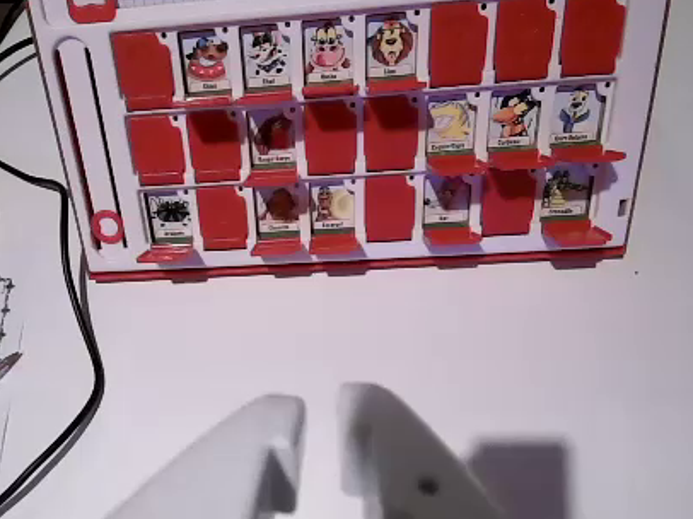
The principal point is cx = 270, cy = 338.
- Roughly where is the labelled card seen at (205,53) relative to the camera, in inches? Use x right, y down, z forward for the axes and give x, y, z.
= (-1.3, -5.6, 11.7)
